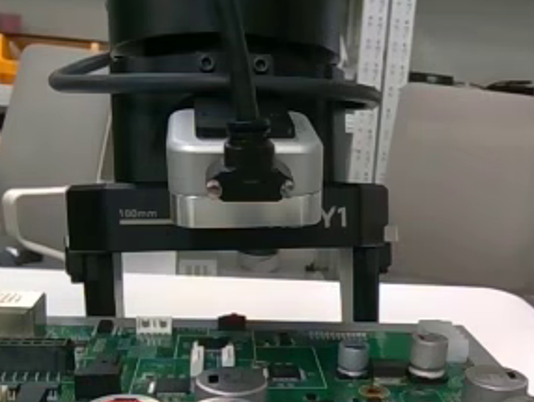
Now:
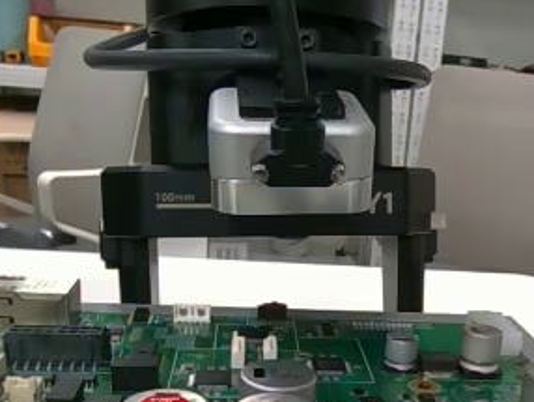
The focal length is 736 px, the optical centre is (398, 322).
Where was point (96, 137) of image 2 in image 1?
[62, 154]
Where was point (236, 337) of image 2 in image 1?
[195, 347]
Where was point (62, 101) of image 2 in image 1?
[27, 120]
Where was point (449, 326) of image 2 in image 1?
[399, 334]
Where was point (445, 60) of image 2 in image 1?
[411, 78]
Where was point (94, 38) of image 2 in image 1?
[60, 58]
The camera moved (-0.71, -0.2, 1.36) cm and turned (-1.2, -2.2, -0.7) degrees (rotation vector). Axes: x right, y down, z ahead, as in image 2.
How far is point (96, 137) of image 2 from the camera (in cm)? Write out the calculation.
Match in image 1: (62, 154)
Lens distortion: small
Corrected for the turn = (62, 154) rotated by (1.2, 2.2, 0.7) degrees = (96, 137)
Shift in x = 96 − 96 = 0 px, too small to triangulate
Estimated depth ≈ 176.1 cm
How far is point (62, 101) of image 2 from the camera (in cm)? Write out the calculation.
Match in image 1: (27, 120)
Lens distortion: small
Corrected for the turn = (27, 120) rotated by (1.2, 2.2, 0.7) degrees = (62, 103)
Shift in y = 103 − 101 = 2 px, too small to triangulate
Estimated depth ≈ 184.3 cm
